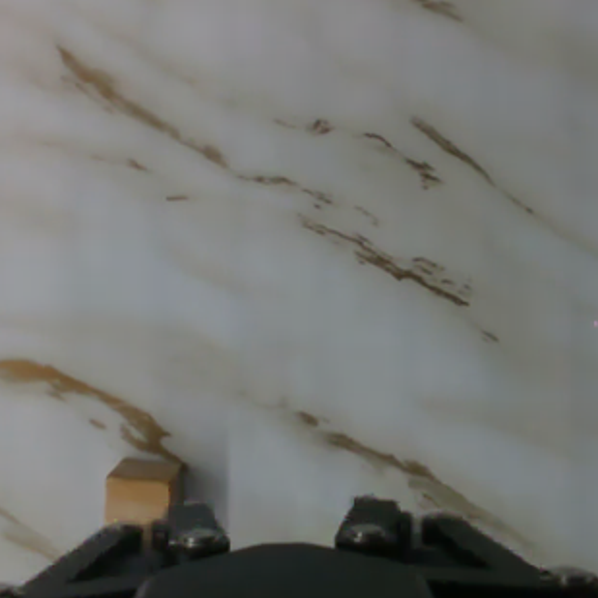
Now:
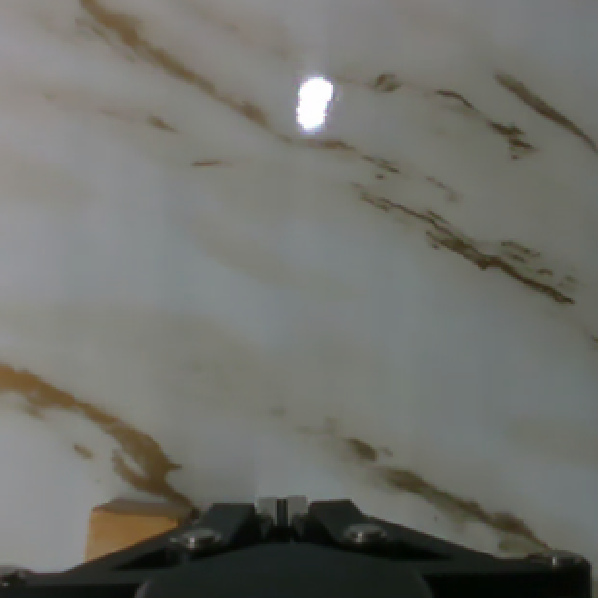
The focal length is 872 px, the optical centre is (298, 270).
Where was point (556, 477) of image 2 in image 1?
[452, 436]
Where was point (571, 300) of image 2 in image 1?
[467, 303]
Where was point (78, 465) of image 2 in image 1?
[94, 434]
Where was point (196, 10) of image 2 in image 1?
[160, 65]
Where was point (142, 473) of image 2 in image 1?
[143, 439]
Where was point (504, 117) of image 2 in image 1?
[417, 154]
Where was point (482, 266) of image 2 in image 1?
[399, 277]
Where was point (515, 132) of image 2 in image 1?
[426, 167]
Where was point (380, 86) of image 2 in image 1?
[316, 129]
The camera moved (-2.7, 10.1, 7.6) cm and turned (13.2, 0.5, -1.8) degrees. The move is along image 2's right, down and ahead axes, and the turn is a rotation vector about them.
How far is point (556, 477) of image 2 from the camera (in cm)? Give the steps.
Same point in image 1: (452, 436)
Lens distortion: small
Without the rotation = (452, 436) rotated by (-13.2, -0.5, 1.8) degrees = (446, 663)
Disparity in y = 663 - 477 = 186 px
Pixels from centre = 663 - 270 = 393 px
Depth = (focal length * move down - pixels from centre * move ahead) / disparity = (872 * 10.1 - 393 * 7.6) / 186 = (8807.2 - 2986.8) / 186 = 5820.4 / 186 = 31.3 cm
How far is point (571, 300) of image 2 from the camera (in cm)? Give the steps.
Same point in image 1: (467, 303)
Lens distortion: small
Without the rotation = (467, 303) rotated by (-13.2, -0.5, 1.8) degrees = (461, 515)
Disparity in y = 515 - 300 = 215 px
Pixels from centre = 515 - 270 = 245 px
Depth = (focal length * move down - pixels from centre * move ahead) / disparity = (872 * 10.1 - 245 * 7.6) / 215 = (8807.2 - 1862) / 215 = 6945.2 / 215 = 32.3 cm
